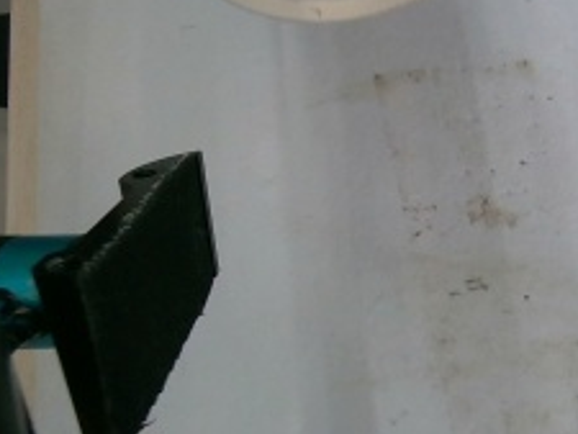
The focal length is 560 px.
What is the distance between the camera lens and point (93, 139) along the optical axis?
24.0 cm

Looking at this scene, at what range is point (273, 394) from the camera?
20.4 cm

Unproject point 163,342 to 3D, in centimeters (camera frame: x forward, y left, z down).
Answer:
(9.0, 1.9, 1.9)

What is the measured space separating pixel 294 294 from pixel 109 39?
13.7 centimetres

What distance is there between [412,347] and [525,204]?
0.078 meters

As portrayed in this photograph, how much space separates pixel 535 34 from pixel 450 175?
88 millimetres

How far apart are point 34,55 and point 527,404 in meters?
0.244

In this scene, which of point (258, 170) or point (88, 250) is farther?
point (258, 170)

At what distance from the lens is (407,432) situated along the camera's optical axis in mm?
197

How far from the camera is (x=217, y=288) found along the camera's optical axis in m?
0.217

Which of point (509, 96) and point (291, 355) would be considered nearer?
point (291, 355)

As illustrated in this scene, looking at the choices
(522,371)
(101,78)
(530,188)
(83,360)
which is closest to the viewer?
(83,360)

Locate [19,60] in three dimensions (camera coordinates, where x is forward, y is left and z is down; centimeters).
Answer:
(25.4, 11.0, -6.5)

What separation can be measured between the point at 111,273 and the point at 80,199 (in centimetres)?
16.4

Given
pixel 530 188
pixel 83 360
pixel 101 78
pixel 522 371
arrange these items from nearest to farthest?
pixel 83 360
pixel 522 371
pixel 530 188
pixel 101 78

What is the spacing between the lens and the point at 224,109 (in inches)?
9.51

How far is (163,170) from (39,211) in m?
0.153

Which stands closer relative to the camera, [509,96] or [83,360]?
[83,360]

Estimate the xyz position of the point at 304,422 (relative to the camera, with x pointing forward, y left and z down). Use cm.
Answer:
(20.1, -0.6, 7.3)

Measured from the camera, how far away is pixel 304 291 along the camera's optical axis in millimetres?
215

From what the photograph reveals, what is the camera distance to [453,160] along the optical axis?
0.230m

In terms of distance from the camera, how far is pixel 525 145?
23.1 cm

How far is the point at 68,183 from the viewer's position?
0.234 m
